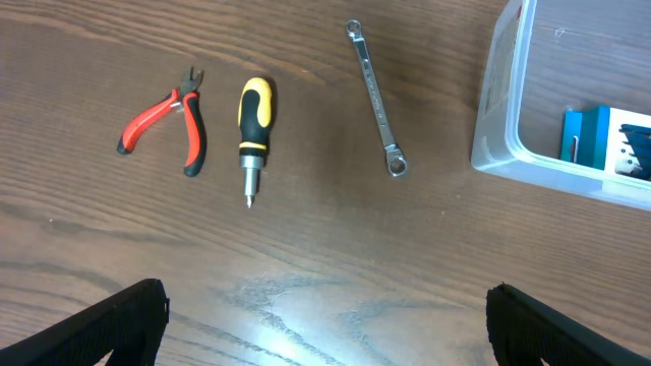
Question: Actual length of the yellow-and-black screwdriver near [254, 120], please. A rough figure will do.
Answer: Around 0.11m long.

